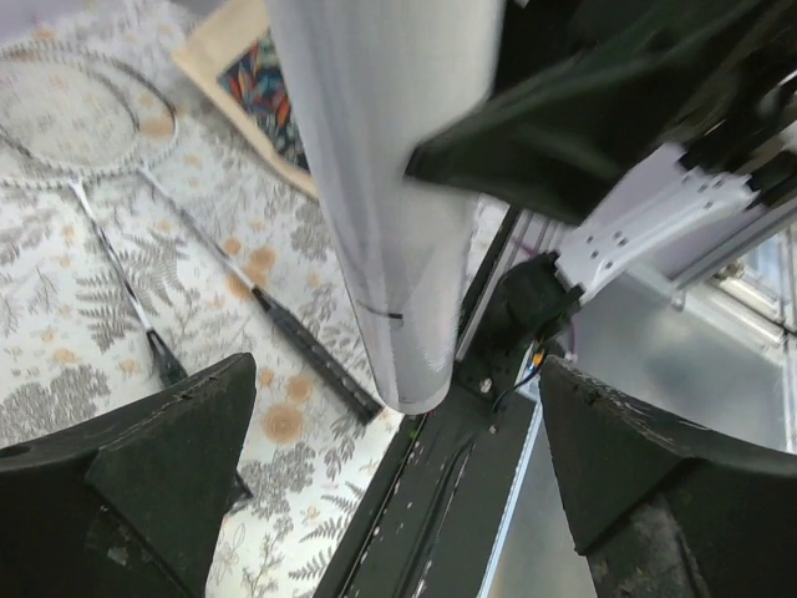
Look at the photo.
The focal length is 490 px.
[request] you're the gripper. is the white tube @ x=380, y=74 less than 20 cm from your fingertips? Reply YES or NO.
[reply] YES
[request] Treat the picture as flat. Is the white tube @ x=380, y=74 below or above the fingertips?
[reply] above
